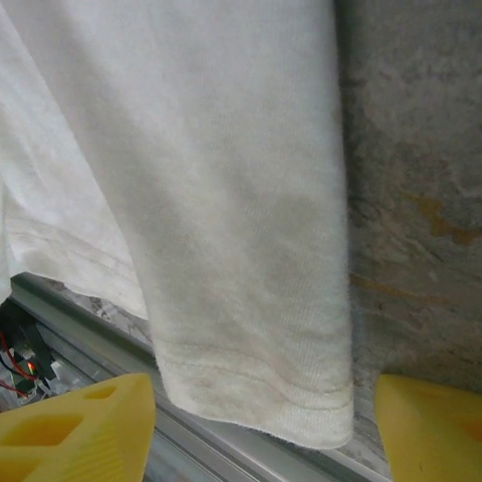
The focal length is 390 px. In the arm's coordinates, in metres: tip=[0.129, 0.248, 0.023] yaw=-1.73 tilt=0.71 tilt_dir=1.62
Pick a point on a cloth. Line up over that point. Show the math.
Cloth: at (142, 150)
Where the gripper would land: (282, 373)
Gap right in the image ≈ -0.039 m
Gap up in the image ≈ 0.049 m
Image right, in the arm's axes = (cos(yaw), sin(yaw)) = (cos(-1.73), sin(-1.73)) = (-0.159, -0.987)
Image up, in the arm's axes = (-sin(yaw), cos(yaw)) = (0.987, -0.159)
Move = gap right * image right + gap up * image up = -0.039 * (-0.159, -0.987) + 0.049 * (0.987, -0.159) = (0.055, 0.031) m
New position = tip + move = (0.129, 0.248) + (0.055, 0.031) = (0.184, 0.279) m
Distance to move = sqrt(0.055^2 + 0.031^2) = 0.063 m
Lined up to begin with (within 0.02 m)? 0.063 >= 0.02, so no
